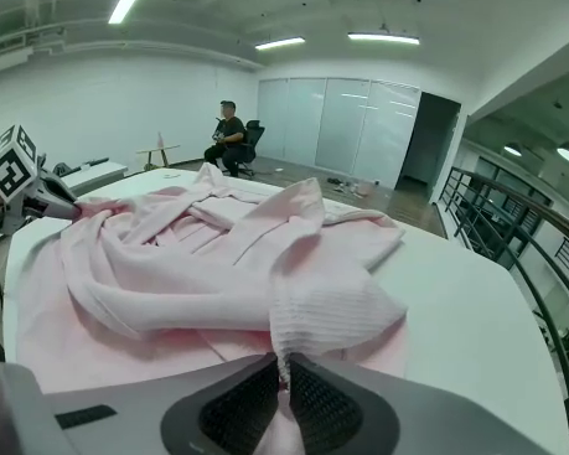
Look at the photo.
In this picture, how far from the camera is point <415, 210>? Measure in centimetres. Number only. 305.6
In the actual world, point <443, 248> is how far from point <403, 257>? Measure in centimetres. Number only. 14.1
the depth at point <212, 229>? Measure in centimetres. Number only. 28.2
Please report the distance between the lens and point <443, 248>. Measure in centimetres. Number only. 31.8
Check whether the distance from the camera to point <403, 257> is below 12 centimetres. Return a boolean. False
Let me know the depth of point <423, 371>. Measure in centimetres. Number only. 11.3
